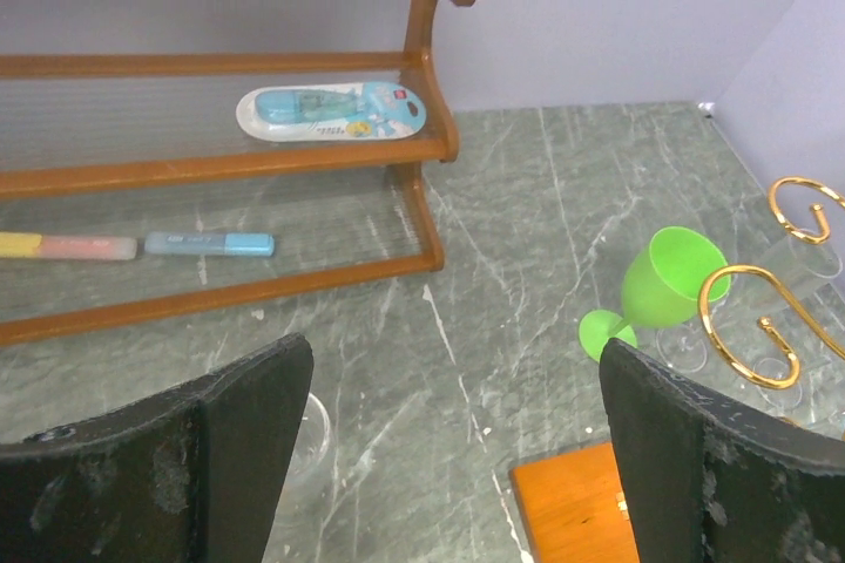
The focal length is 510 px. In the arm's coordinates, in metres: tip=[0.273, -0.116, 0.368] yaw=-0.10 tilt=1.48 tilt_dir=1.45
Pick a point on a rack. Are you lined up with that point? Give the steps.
Rack: at (86, 167)
Spot straight below the gripper: (363, 523)
Gap right in the picture ≈ -0.248 m
Gap up in the picture ≈ 0.212 m
Picture right, in the arm's axes = (cos(yaw), sin(yaw)) = (cos(-0.10), sin(-0.10)) = (0.995, -0.100)
Picture up, in the arm's axes = (-sin(yaw), cos(yaw)) = (0.100, 0.995)
Move = gap right · picture right + gap up · picture up = -0.248 · (0.995, -0.100) + 0.212 · (0.100, 0.995) = (-0.226, 0.236) m
New position = tip + move = (0.273, -0.116) + (-0.226, 0.236) = (0.047, 0.120) m
Length of the move = √((-0.226)² + 0.236²) = 0.327 m
Lined up (within 0.02 m)? 0.327 ≥ 0.02, so no
